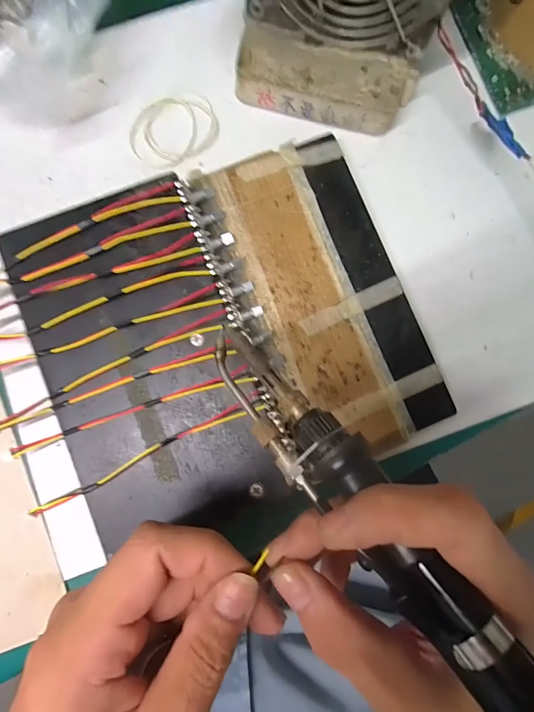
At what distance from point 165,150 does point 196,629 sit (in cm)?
27.5

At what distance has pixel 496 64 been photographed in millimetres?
262

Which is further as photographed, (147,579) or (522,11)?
(522,11)

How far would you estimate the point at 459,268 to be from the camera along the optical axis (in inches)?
9.91

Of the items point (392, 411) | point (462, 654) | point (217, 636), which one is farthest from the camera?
point (392, 411)

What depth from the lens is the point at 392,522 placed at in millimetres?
110

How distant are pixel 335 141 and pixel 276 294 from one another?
116mm

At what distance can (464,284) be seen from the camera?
25.0 cm

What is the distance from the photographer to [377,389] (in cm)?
22.9

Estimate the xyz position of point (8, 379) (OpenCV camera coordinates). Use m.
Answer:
(-0.167, 0.015, 0.232)

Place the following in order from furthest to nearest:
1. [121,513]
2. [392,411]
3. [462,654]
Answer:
1. [392,411]
2. [121,513]
3. [462,654]

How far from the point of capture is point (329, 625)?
5.07 inches

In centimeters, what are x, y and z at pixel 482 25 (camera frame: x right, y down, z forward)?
(16.0, -24.5, 26.5)

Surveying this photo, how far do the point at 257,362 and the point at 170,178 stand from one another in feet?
0.449

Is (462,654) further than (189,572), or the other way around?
(189,572)

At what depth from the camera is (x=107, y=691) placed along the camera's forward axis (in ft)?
0.373

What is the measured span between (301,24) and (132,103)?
123mm

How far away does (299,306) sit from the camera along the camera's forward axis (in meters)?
0.232

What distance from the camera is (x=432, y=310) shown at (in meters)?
0.245

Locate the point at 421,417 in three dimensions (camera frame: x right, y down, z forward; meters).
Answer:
(0.099, 0.039, 0.230)

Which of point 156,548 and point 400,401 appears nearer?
point 156,548

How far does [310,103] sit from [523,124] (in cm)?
16.2

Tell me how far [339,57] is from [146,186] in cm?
15.4
